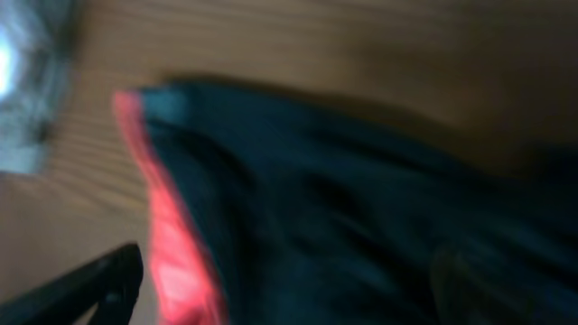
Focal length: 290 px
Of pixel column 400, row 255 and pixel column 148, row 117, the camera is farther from pixel column 148, row 117.
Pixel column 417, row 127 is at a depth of 232 millimetres.
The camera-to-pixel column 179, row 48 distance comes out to 287 millimetres.
